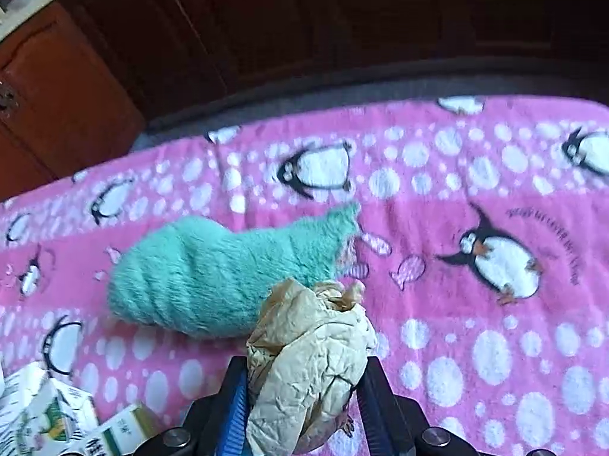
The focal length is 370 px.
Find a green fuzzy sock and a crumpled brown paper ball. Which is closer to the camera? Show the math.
Green fuzzy sock: at (223, 269), depth ≈ 16.5 cm
Crumpled brown paper ball: at (307, 364), depth ≈ 10.2 cm
Compare the depths: 10.2 < 16.5
Answer: crumpled brown paper ball
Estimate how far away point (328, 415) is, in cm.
10.6
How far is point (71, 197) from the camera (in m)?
0.33
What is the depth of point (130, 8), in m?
0.86
